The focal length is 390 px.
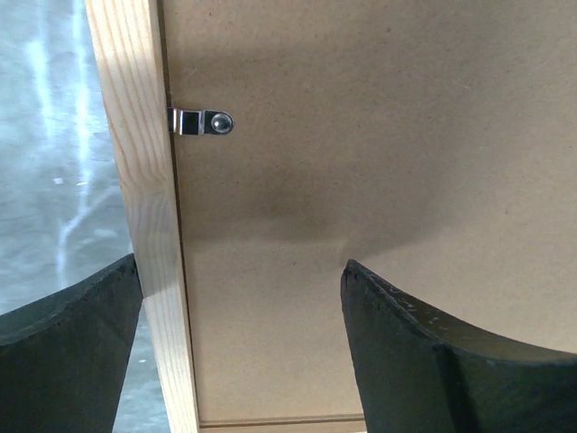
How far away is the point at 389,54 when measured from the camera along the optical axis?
0.13 m

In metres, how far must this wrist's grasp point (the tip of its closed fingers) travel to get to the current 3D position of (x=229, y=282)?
0.03

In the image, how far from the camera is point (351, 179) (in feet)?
0.50

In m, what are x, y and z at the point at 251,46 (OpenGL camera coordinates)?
(-0.012, 0.053, -0.121)

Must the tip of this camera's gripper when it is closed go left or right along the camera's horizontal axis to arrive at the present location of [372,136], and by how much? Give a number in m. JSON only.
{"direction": "right", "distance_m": 0.047}

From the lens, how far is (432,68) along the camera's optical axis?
0.432 ft

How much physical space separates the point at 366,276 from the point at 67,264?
0.442 ft

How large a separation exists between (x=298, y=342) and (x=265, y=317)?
26 millimetres

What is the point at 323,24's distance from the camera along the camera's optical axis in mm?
120

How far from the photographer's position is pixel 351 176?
0.497 ft

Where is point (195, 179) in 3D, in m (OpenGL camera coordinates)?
(-0.035, 0.014, -0.142)

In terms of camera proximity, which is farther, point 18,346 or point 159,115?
point 159,115

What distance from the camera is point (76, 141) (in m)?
0.14

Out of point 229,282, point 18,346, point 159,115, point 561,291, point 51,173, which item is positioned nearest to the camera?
point 18,346

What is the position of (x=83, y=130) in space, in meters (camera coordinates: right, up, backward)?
(-0.073, 0.031, -0.133)

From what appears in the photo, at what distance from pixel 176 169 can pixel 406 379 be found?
10.0 centimetres

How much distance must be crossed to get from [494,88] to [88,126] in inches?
5.59

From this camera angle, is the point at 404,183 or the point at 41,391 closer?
the point at 41,391

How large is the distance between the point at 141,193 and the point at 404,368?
0.09 m

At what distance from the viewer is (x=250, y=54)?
0.12 meters

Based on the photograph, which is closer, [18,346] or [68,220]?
[18,346]

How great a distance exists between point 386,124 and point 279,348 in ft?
0.40

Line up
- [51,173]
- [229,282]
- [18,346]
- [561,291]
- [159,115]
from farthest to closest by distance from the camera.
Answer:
[561,291] → [229,282] → [51,173] → [159,115] → [18,346]

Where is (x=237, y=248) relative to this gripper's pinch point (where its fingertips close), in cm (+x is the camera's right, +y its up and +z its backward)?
(-0.5, 0.5, -1.4)

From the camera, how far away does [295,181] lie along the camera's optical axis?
0.491ft

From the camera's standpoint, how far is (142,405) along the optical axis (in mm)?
254

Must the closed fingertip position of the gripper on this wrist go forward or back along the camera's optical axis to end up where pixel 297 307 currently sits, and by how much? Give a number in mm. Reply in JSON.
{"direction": "forward", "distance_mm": 37}
